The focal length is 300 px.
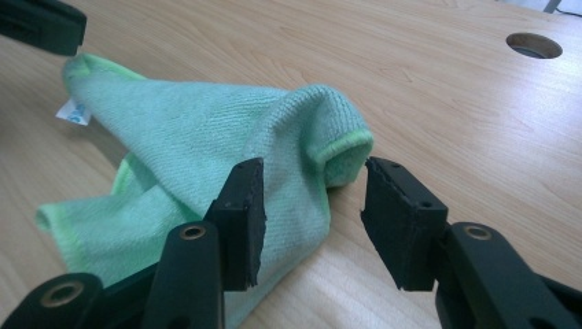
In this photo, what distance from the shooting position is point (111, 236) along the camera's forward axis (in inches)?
5.63

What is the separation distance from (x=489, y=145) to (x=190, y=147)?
208 mm

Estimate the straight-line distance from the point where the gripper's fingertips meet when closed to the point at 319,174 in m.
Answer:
0.05

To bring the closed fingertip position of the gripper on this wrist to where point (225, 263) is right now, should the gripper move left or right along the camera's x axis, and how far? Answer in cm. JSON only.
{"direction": "left", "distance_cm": 2.4}

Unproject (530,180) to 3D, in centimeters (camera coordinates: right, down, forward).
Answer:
(16.1, 1.1, 19.9)

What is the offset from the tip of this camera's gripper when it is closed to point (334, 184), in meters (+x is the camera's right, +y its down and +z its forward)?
(0.018, 0.006, 0.073)

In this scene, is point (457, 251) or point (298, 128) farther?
point (298, 128)

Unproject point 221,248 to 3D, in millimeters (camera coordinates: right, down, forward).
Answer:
(-17, 21, 72)

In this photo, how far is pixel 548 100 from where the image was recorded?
248mm

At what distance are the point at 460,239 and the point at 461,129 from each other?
0.20 metres

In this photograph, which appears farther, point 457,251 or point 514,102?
point 514,102

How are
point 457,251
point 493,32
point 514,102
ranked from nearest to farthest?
point 457,251, point 514,102, point 493,32

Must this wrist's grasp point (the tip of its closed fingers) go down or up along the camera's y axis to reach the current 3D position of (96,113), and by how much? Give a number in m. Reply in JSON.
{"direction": "up", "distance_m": 0.039}

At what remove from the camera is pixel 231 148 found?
14.8cm

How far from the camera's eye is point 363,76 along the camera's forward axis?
27.2cm

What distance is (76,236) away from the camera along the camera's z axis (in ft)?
0.45

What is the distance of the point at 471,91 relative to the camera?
0.26 metres

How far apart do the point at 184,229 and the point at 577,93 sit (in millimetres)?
334

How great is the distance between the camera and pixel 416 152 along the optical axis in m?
0.21

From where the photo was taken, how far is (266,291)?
0.15 metres

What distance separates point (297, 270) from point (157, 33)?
29.8 centimetres

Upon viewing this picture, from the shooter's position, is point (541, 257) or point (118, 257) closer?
point (118, 257)

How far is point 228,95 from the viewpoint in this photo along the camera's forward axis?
0.547ft

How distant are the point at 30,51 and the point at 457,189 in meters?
0.41

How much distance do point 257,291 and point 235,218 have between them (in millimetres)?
86

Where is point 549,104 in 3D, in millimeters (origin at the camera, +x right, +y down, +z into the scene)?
(215, -49, 245)

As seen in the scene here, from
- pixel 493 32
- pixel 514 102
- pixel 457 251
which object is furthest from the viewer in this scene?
pixel 493 32
